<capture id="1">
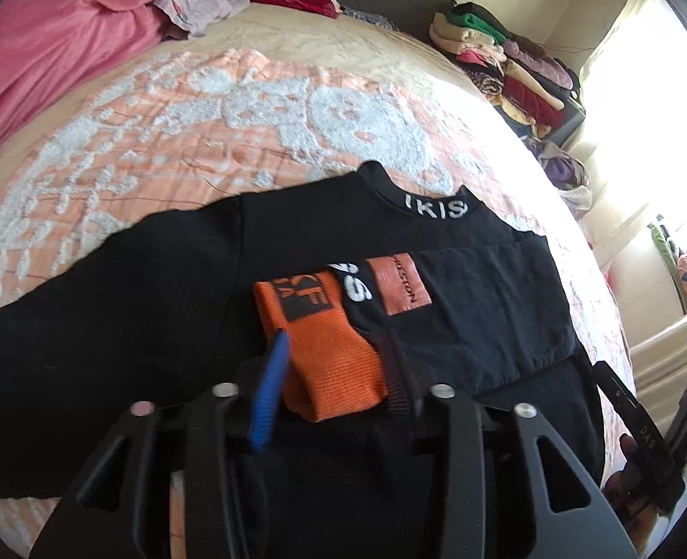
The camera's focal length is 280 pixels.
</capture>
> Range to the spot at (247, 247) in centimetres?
17.3
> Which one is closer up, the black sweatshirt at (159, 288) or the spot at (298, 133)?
black sweatshirt at (159, 288)
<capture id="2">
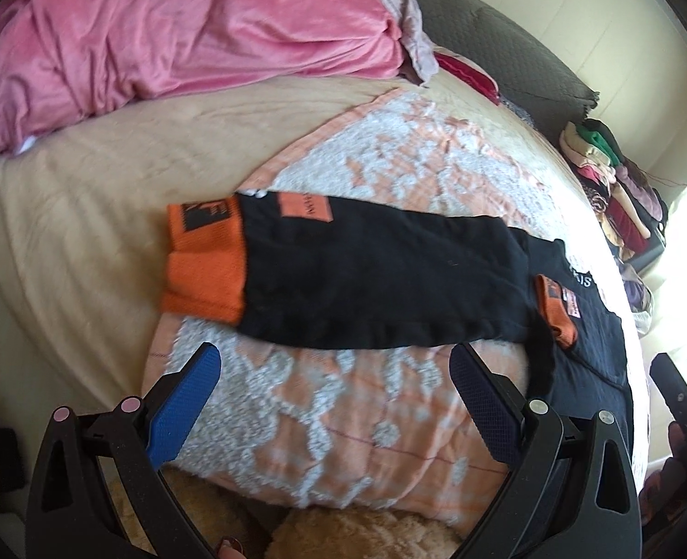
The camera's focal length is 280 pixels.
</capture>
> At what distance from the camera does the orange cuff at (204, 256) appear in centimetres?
14.8
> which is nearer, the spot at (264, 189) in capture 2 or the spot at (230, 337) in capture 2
spot at (230, 337) in capture 2
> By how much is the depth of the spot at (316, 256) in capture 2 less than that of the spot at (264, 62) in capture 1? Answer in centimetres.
18.3
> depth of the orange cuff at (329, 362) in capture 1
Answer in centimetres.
14.2
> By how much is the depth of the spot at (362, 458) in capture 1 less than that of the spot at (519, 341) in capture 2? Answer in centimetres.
9.4
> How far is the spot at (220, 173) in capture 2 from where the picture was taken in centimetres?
21.4
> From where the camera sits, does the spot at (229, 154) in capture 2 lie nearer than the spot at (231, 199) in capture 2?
no
